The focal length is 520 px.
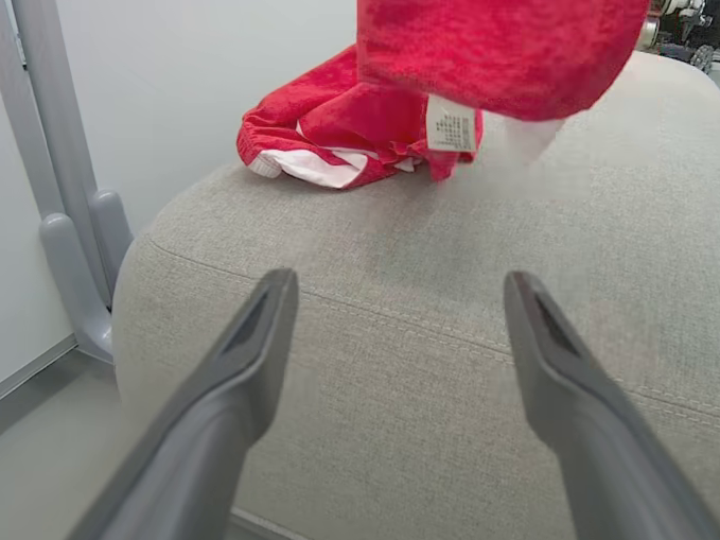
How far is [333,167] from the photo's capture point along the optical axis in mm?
406

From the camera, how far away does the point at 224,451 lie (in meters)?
0.077

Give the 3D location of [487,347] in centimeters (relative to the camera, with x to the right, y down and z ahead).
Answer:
(7.5, 4.5, 29.6)

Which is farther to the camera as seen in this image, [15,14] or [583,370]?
[15,14]

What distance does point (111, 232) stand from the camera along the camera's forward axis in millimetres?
685

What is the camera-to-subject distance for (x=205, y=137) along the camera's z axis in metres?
0.809

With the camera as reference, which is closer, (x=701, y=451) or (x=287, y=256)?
(x=701, y=451)

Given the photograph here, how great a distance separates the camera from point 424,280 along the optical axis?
32.7 cm

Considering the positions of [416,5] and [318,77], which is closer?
[416,5]

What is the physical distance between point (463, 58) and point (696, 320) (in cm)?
20.1

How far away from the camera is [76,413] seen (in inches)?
26.33

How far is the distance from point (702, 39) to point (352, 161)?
2403 millimetres

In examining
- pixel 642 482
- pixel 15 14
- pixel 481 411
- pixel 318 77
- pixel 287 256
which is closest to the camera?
pixel 642 482

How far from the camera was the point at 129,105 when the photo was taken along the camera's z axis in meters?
0.674

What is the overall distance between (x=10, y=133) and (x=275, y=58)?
0.473m

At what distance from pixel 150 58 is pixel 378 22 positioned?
0.536 m

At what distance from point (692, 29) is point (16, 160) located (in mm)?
2506

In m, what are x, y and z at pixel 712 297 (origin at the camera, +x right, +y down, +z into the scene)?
(0.215, 0.016, 0.297)

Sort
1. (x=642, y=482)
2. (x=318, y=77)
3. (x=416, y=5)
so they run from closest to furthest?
1. (x=642, y=482)
2. (x=416, y=5)
3. (x=318, y=77)

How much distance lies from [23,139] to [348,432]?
1.610 feet

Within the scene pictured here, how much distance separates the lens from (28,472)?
0.593 m

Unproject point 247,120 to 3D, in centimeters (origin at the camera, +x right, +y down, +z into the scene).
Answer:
(-8.9, -12.0, 42.5)

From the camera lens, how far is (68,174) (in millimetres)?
623
